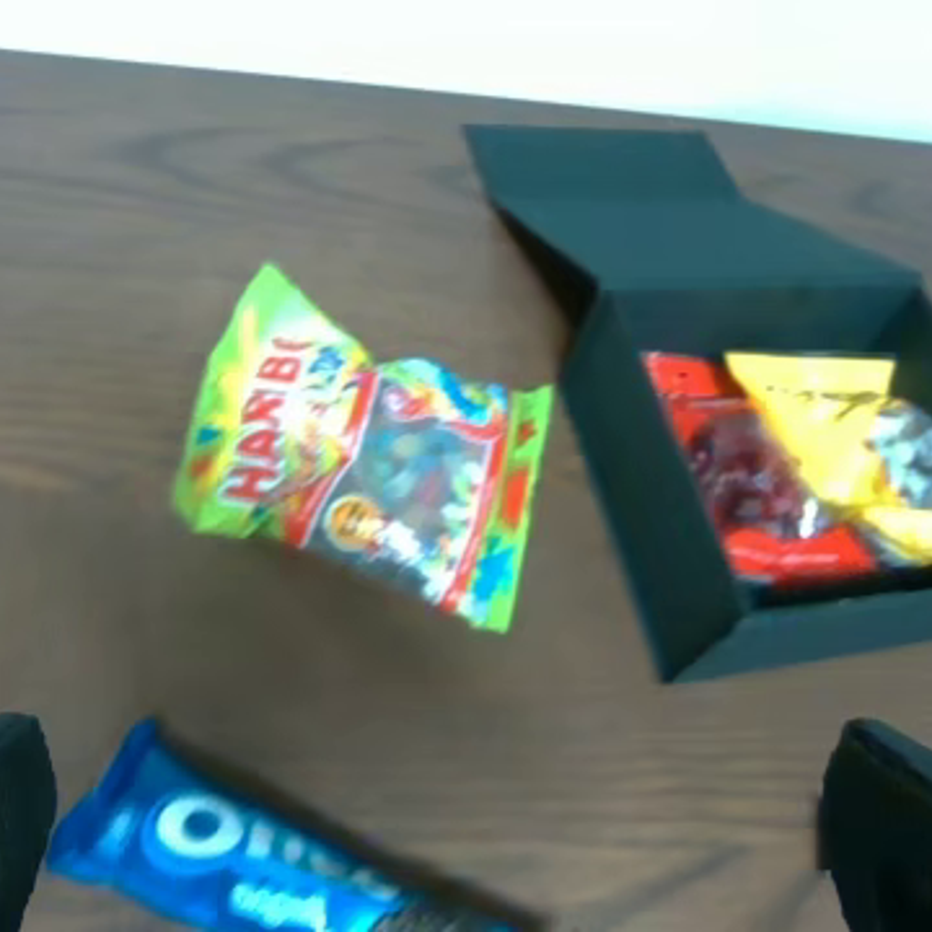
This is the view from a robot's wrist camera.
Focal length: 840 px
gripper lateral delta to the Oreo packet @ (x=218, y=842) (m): 0.072 to the left
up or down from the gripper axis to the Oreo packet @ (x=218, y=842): down
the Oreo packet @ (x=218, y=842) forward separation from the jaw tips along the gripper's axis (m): 0.128
